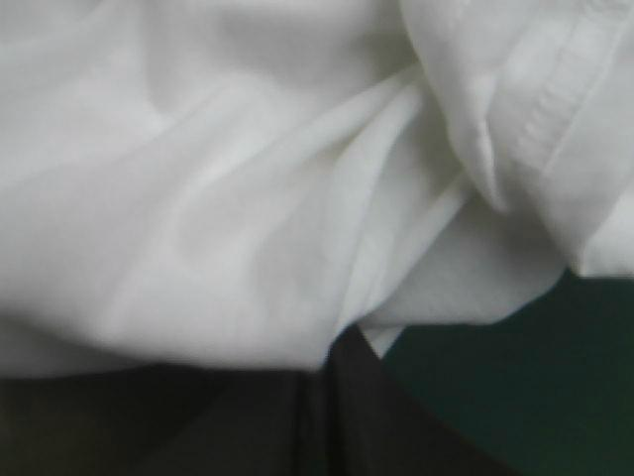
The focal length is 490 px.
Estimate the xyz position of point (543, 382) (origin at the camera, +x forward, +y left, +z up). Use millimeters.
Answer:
(135, -63, -46)

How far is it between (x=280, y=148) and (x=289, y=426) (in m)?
0.067

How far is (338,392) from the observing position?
0.082 m

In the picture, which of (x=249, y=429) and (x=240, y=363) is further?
(x=240, y=363)

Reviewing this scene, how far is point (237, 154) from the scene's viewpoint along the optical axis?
12.1cm

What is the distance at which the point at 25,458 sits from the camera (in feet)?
0.365

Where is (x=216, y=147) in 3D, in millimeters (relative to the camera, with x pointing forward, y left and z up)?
(121, 24, 16)

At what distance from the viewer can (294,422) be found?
0.082 meters

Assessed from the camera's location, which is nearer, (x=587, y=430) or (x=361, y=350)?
(x=361, y=350)

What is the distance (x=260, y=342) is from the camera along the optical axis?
10.2 centimetres

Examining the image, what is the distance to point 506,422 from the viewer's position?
13.3 cm

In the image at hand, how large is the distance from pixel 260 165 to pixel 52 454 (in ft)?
0.268

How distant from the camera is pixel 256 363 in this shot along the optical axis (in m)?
0.098

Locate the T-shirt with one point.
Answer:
(249,198)

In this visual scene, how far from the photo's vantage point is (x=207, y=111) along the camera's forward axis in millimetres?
124

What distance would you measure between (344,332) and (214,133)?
5.8 cm

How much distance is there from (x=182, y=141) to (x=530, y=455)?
124 millimetres

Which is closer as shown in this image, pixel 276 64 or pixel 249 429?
pixel 249 429
